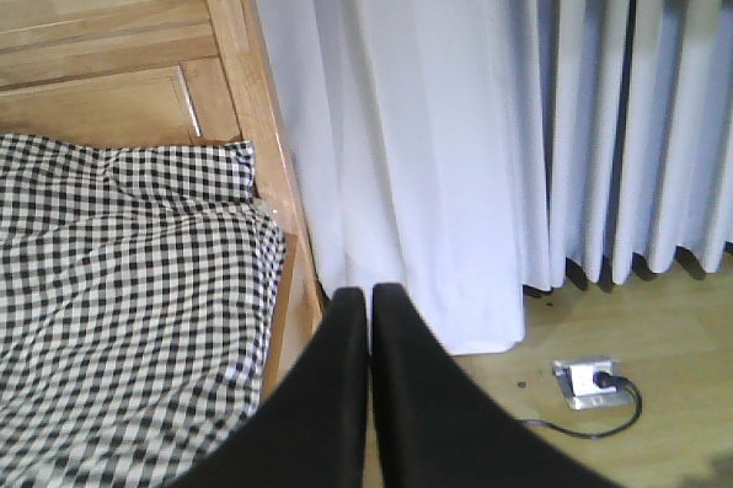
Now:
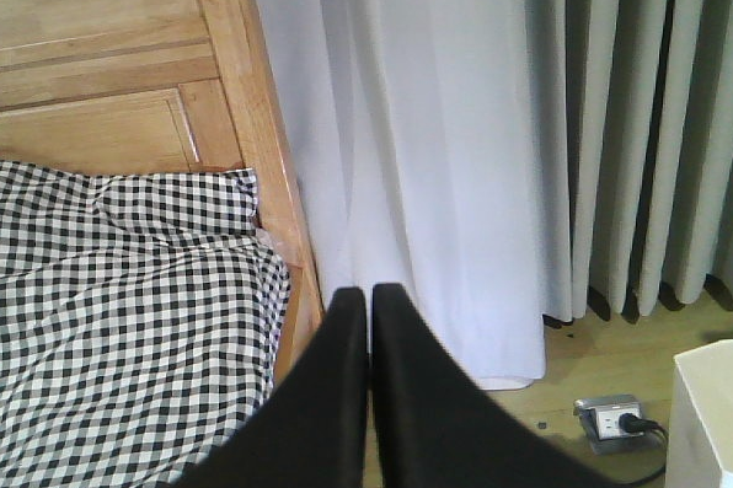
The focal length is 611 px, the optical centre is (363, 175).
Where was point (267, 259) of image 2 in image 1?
[264, 224]
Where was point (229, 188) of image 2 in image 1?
[228, 159]
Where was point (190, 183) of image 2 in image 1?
[192, 155]
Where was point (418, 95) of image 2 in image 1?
[403, 73]
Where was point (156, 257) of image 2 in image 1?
[163, 220]
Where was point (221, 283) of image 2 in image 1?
[223, 241]
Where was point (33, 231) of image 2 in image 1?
[49, 197]
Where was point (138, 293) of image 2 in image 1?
[147, 249]
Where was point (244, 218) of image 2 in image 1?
[242, 187]
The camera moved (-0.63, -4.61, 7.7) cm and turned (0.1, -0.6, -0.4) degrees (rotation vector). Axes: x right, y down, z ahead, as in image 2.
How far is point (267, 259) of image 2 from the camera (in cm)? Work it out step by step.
Match in image 1: (264, 224)
Lens distortion: small
With the camera's turn undone = (264, 224) rotated by (-0.1, 0.6, 0.4) degrees = (270, 224)
Disparity in y = 224 - 259 = -35 px
Pixels from centre = 224 - 175 = 49 px
Depth = (focal length * move down - pixels from centre * move ahead) / disparity = (611 * (-4.61) - 49 * 7.7) / (-35) = (-2816.71 - 377.3) / (-35) = -3194.01 / (-35) = 91.3 cm
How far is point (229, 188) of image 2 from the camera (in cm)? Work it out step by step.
Match in image 1: (228, 159)
Lens distortion: small
With the camera's turn undone = (228, 159) rotated by (-0.1, 0.6, 0.4) degrees = (235, 159)
Disparity in y = 159 - 188 = -29 px
Pixels from centre = 159 - 175 = -16 px
Depth = (focal length * move down - pixels from centre * move ahead) / disparity = (611 * (-4.61) - (-16) * 7.7) / (-29) = (-2816.71 - (-123.2)) / (-29) = -2693.51 / (-29) = 92.9 cm
